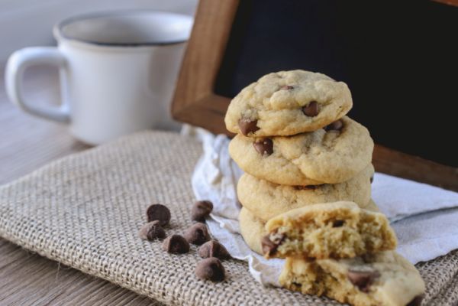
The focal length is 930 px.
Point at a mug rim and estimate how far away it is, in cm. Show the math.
Location: (109, 14)
Opposite edges: (53, 29), (193, 21)
Apparent span = √((193 − 53)² + (29 − 21)²) = 140 px
Real span ≈ 7.9 cm
Distance = focal length × real span ÷ apparent span = 930 × 7.9 ÷ 140 = 52.5 cm
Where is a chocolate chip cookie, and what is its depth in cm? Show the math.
Location: (307, 154)
Opposite edges: (233, 159), (372, 148)
Apparent span = √((372 − 233)² + (159 − 148)²) = 139 px
Real span ≈ 5.6 cm
Distance = focal length × real span ÷ apparent span = 930 × 5.6 ÷ 139 = 37.5 cm
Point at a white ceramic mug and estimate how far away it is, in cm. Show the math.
Location: (109, 72)
Opposite edges: (10, 98), (182, 52)
Apparent span = √((182 − 10)² + (98 − 52)²) = 178 px
Real span ≈ 10.1 cm
Distance = focal length × real span ÷ apparent span = 930 × 10.1 ÷ 178 = 52.8 cm
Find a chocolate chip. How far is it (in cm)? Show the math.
Location: (213, 250)
Opposite edges: (198, 248), (228, 252)
Apparent span = √((228 − 198)² + (252 − 248)²) = 30 px
Real span ≈ 1.2 cm
Distance = focal length × real span ÷ apparent span = 930 × 1.2 ÷ 30 = 37.2 cm
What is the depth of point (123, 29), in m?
0.56
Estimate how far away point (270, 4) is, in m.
0.48
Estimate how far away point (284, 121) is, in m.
0.37
